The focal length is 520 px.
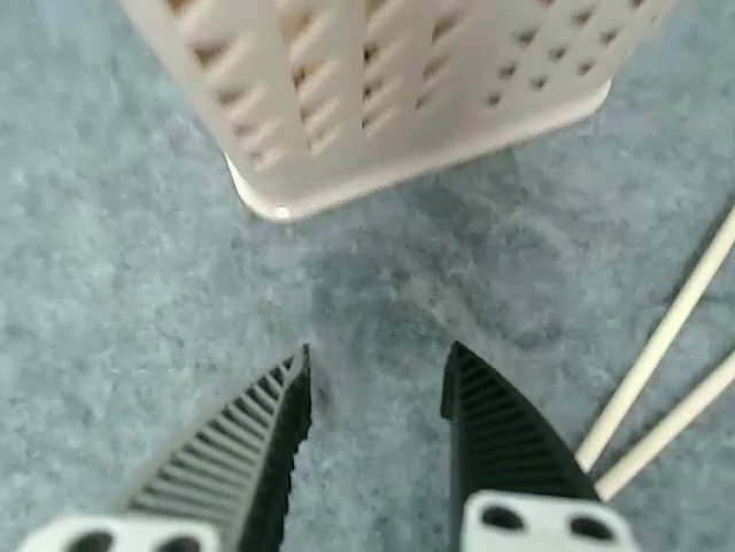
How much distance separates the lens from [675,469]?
0.171m

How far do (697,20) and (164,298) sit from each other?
0.617ft

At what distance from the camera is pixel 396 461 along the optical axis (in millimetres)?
157

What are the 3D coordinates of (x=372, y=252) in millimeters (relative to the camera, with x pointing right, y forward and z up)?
(5, 165, 6)

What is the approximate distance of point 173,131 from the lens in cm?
17.2

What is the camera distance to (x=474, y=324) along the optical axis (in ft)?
0.542

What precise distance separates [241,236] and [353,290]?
0.039 meters

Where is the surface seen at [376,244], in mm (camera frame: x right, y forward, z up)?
(7, 165, 8)

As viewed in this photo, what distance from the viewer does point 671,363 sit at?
0.168 m

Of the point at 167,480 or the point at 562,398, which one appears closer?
the point at 167,480

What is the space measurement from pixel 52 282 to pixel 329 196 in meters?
0.093

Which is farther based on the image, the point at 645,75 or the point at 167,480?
the point at 645,75

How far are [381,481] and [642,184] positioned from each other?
123 mm

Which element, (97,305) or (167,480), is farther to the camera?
(97,305)

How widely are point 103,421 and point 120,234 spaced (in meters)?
0.059

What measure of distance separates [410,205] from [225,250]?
0.198ft

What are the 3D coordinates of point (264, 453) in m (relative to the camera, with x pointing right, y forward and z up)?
(-0.016, 0.090, -0.031)

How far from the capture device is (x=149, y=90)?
0.575 ft

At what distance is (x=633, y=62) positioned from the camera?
166 mm

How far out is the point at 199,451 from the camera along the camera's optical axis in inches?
3.58

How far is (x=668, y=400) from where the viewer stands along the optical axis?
6.68 inches
